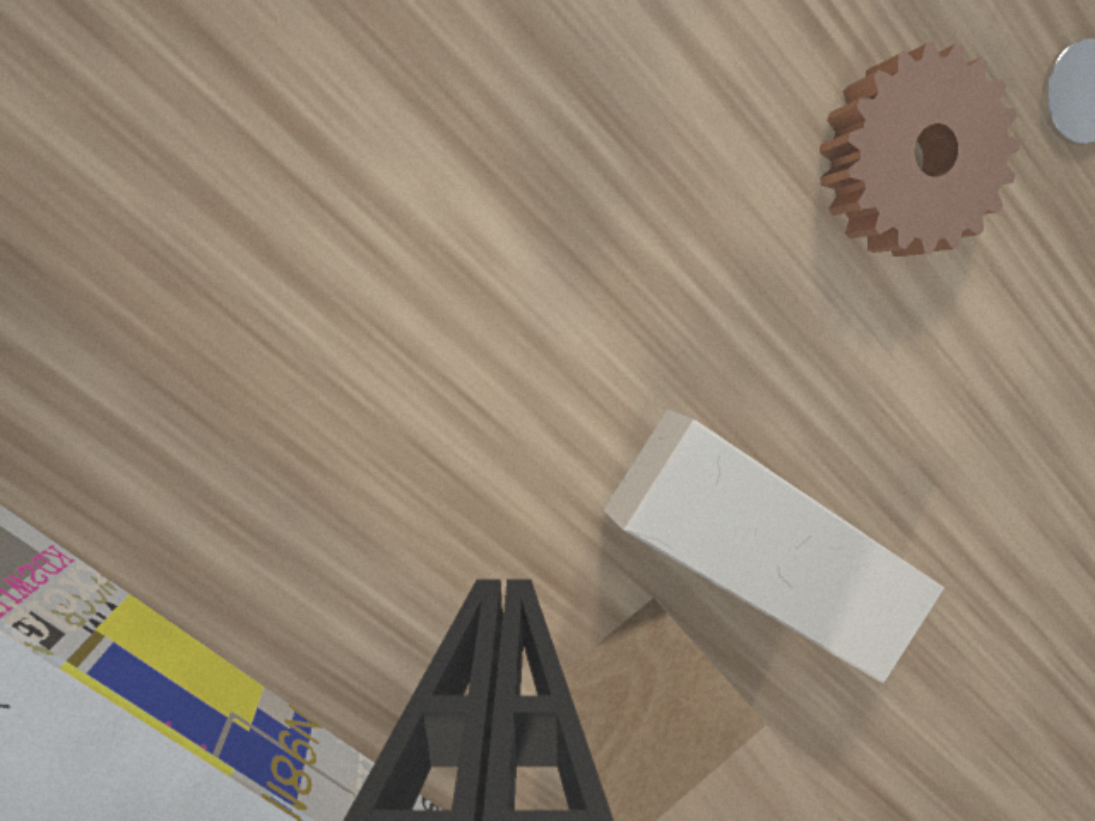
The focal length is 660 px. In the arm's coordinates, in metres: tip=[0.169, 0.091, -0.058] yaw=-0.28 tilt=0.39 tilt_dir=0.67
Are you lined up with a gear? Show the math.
Gear: pixel (947, 144)
Where the gripper would land: (481, 539)
Error right in the picture: about 0.112 m
Error up in the picture: about 0.089 m
Picture right, in the arm's axes = (cos(yaw), sin(yaw)) = (cos(-0.28), sin(-0.28)) = (0.961, -0.276)
Picture up, in the arm's axes = (-sin(yaw), cos(yaw)) = (0.276, 0.961)
Move = error right * picture right + error up * picture up = 0.112 * (0.961, -0.276) + 0.089 * (0.276, 0.961) = (0.132, 0.055) m
Goal = tip + move = (0.169, 0.091) + (0.132, 0.055) = (0.301, 0.146) m
Distance to move = sqrt(0.132^2 + 0.055^2) = 0.143 m
Lined up (within 0.02 m)? 0.143 >= 0.02, so no
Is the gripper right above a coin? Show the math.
Coin: pixel (1071, 93)
Where the gripper would land: (481, 539)
Error right in the picture: about 0.153 m
Error up in the picture: about 0.105 m
Picture right, in the arm's axes = (cos(yaw), sin(yaw)) = (cos(-0.28), sin(-0.28)) = (0.961, -0.276)
Picture up, in the arm's axes = (-sin(yaw), cos(yaw)) = (0.276, 0.961)
Move = error right * picture right + error up * picture up = 0.153 * (0.961, -0.276) + 0.105 * (0.276, 0.961) = (0.176, 0.059) m
Goal = tip + move = (0.169, 0.091) + (0.176, 0.059) = (0.345, 0.150) m
Distance to move = sqrt(0.176^2 + 0.059^2) = 0.186 m
Lined up (within 0.02 m)? 0.186 >= 0.02, so no
